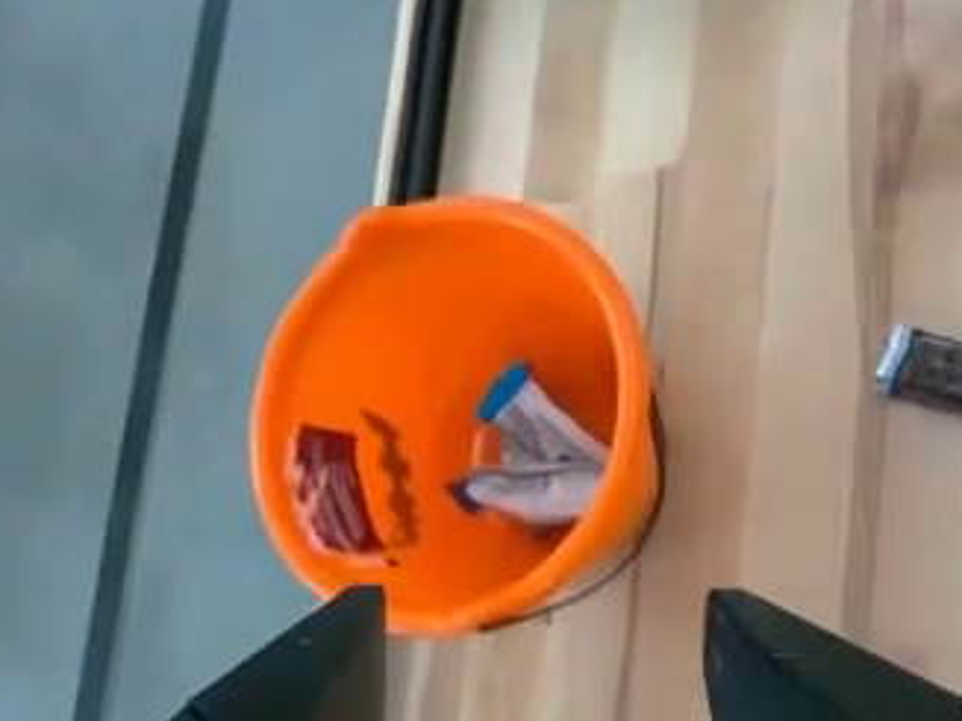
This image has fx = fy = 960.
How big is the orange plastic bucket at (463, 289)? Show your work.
Real size ≈ 16.7 cm
Opposite edges: (432, 201), (467, 632)
Size in pixels = √((467 - 432)² + (632 - 201)²) = 432 px
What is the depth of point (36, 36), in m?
2.115
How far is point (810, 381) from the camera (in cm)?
42.5
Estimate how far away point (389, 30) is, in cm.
165.0
